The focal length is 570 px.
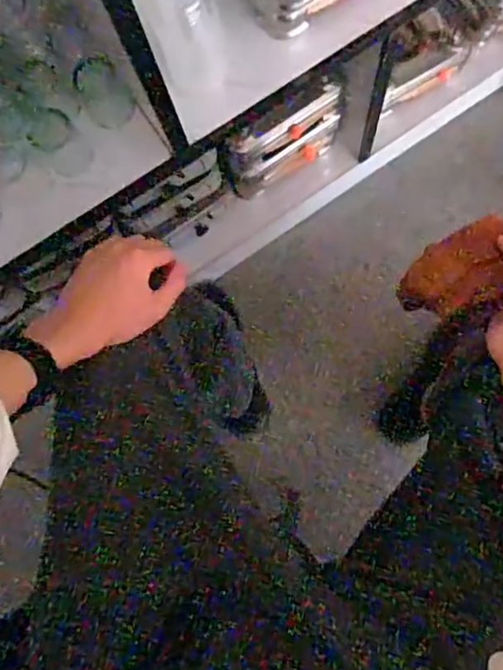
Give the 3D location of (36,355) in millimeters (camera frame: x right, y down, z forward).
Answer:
(-172, 14, 467)

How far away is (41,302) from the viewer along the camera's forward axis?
1.604ft

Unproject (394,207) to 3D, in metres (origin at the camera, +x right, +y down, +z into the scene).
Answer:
(0.290, -0.264, 1.135)

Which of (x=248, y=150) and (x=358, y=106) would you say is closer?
(x=248, y=150)

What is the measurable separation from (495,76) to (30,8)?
36.08 inches

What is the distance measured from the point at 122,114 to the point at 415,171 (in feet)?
2.23

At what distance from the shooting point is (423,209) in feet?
3.73

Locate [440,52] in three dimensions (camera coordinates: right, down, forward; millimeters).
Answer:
(341, -513, 983)

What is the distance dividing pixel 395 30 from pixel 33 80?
24.28 inches

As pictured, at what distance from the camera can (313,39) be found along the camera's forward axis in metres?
0.68

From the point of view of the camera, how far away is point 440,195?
3.715ft

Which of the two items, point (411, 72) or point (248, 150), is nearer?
point (248, 150)

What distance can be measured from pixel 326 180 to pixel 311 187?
0.109 feet

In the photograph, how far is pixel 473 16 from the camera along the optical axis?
95.5 centimetres

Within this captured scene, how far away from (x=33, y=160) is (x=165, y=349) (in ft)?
0.93

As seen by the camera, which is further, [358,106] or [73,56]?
[358,106]

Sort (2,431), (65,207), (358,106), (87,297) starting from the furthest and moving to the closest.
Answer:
(358,106) > (65,207) > (87,297) > (2,431)

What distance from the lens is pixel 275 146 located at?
0.91m

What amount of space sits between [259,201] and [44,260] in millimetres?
568

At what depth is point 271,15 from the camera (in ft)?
2.07

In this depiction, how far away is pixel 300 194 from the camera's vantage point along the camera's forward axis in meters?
1.07

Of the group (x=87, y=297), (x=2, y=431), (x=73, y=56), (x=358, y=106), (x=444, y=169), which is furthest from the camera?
(x=444, y=169)

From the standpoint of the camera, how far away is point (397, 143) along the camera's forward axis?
1095 millimetres
